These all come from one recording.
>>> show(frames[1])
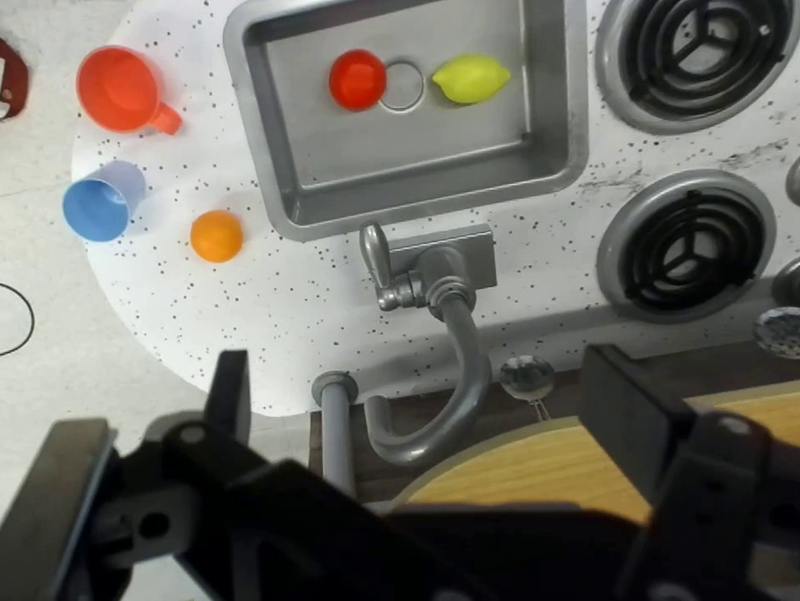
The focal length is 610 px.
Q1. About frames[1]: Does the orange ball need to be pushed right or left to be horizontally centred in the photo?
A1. right

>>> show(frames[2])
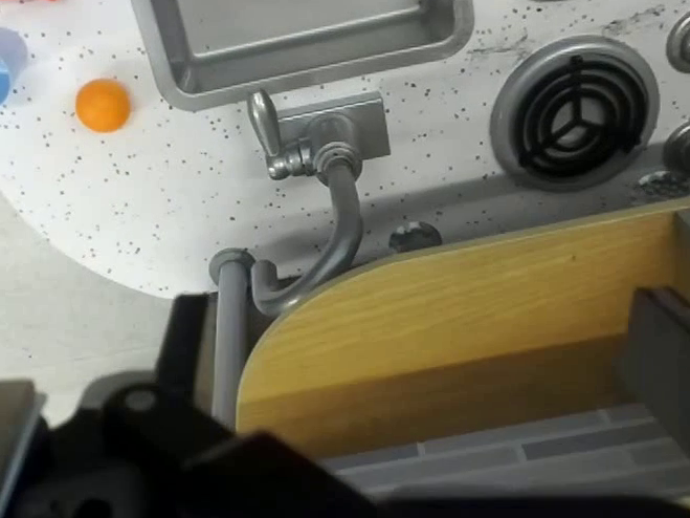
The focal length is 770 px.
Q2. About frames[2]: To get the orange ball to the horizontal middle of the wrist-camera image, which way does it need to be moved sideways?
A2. right

